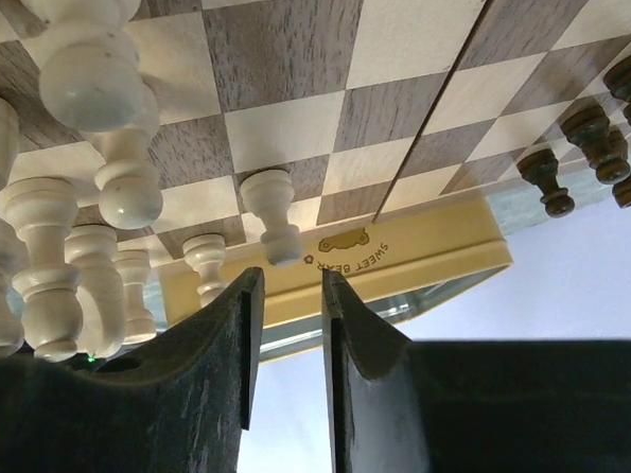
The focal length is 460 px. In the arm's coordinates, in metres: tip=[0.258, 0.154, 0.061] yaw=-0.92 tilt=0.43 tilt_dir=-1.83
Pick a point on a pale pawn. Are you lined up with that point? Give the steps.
Pale pawn: at (274, 213)
Spot straight below the gripper: (272, 198)
Offset right in the image ≈ -0.001 m
Offset up in the image ≈ 0.016 m (as if seen from straight overhead; perspective puts the point's pixel below the landing spot)
Image right, in the arm's axes = (cos(yaw), sin(yaw)) = (cos(-0.92), sin(-0.92)) = (0.606, -0.796)
Image up, in the arm's axes = (-sin(yaw), cos(yaw)) = (0.796, 0.606)
Move = offset right · image right + offset up · image up = -0.001 · (0.606, -0.796) + 0.016 · (0.796, 0.606) = (0.012, 0.010) m
New position = tip + move = (0.258, 0.154) + (0.012, 0.010) = (0.270, 0.164) m
Distance to move = √(0.012² + 0.010²) = 0.016 m
Lined up (within 0.02 m)? 0.016 < 0.02, so yes
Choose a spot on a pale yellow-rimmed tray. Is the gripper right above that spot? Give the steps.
Pale yellow-rimmed tray: at (382, 256)
Spot straight below the gripper: (272, 198)
Offset right in the image ≈ 0.046 m
Offset up in the image ≈ -0.070 m
Image right, in the arm's axes = (cos(yaw), sin(yaw)) = (cos(-0.92), sin(-0.92)) = (0.606, -0.796)
Image up, in the arm's axes = (-sin(yaw), cos(yaw)) = (0.796, 0.606)
Move = offset right · image right + offset up · image up = 0.046 · (0.606, -0.796) + (-0.070) · (0.796, 0.606) = (-0.028, -0.079) m
New position = tip + move = (0.258, 0.154) + (-0.028, -0.079) = (0.230, 0.075) m
Distance to move = √((-0.028)² + (-0.079)²) = 0.084 m
Lined up (within 0.02 m)? 0.084 ≥ 0.02, so no
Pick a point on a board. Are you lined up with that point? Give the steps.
Board: at (277, 122)
Spot straight below the gripper: (272, 198)
Offset right in the image ≈ 0.005 m
Offset up in the image ≈ 0.046 m
Image right, in the arm's axes = (cos(yaw), sin(yaw)) = (cos(-0.92), sin(-0.92)) = (0.606, -0.796)
Image up, in the arm's axes = (-sin(yaw), cos(yaw)) = (0.796, 0.606)
Move = offset right · image right + offset up · image up = 0.005 · (0.606, -0.796) + 0.046 · (0.796, 0.606) = (0.040, 0.024) m
New position = tip + move = (0.258, 0.154) + (0.040, 0.024) = (0.298, 0.178) m
Distance to move = √(0.040² + 0.024²) = 0.047 m
Lined up (within 0.02 m)? 0.047 ≥ 0.02, so no
